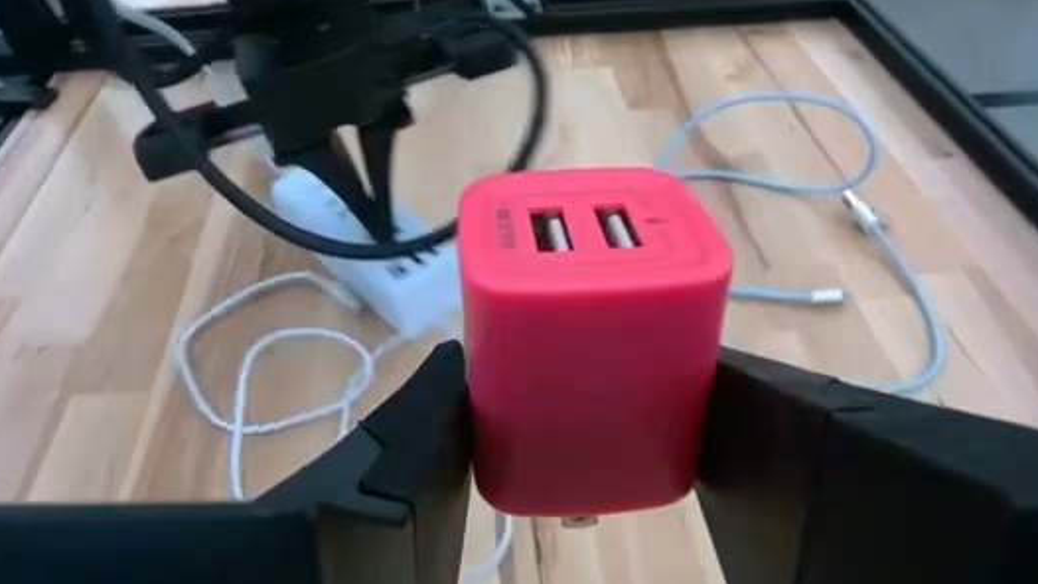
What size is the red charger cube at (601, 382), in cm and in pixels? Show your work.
Physical span ≈ 4.9 cm
Opposite edges: (592, 169), (608, 512)
Span in pixels = √((608 - 592)² + (512 - 169)²) = 343 px
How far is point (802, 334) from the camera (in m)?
0.36
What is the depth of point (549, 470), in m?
0.09
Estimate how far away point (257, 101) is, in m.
0.26
